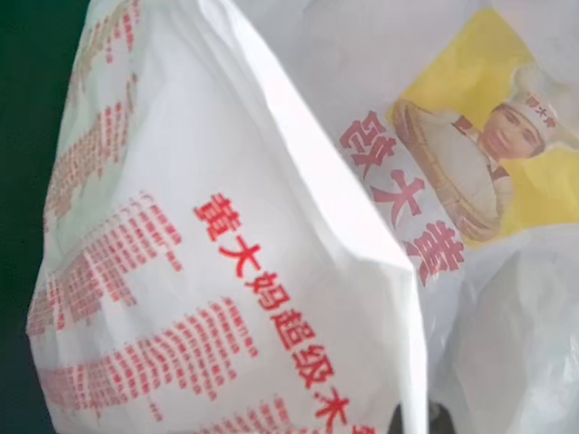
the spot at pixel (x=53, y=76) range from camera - 0.329 m.
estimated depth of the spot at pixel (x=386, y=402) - 0.098 m.
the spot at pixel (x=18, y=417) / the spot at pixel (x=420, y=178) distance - 0.237 m.
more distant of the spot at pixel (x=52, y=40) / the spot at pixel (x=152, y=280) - The spot at pixel (x=52, y=40).
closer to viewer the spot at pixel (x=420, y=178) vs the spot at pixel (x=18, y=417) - The spot at pixel (x=420, y=178).
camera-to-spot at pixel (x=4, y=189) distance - 0.325 m.
